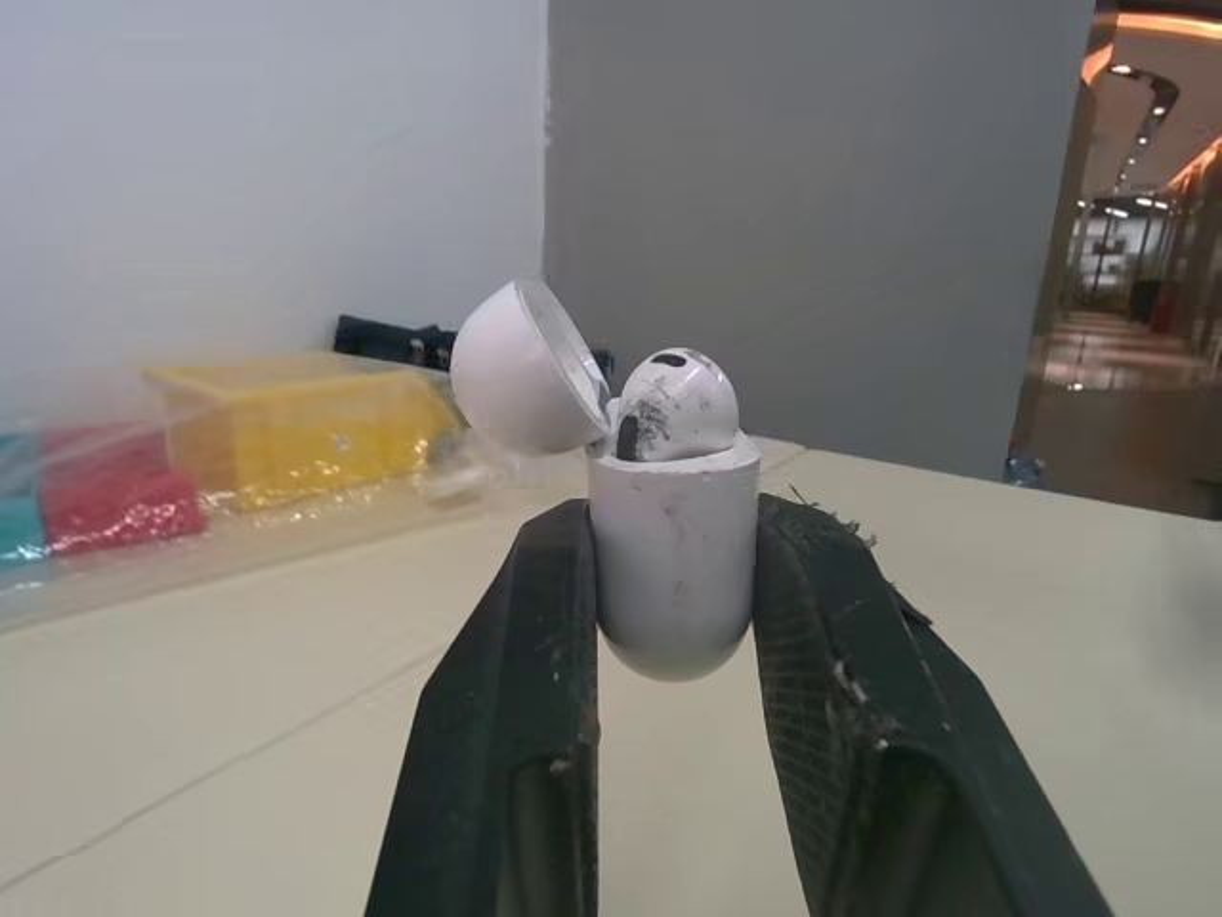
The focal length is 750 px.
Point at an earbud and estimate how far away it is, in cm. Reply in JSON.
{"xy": [676, 402], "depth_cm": 8.2}
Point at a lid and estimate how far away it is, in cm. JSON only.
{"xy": [531, 390], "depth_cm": 8.1}
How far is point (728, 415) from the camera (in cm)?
8.5
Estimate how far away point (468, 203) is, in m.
0.833
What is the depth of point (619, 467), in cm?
8.1
